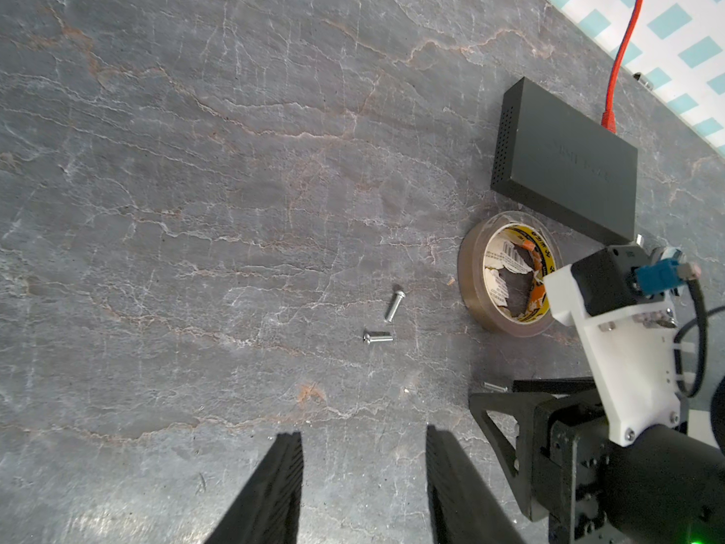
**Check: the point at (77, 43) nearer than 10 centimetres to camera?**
no

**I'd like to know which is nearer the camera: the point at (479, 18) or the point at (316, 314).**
the point at (316, 314)

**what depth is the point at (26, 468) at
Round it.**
about 17 centimetres

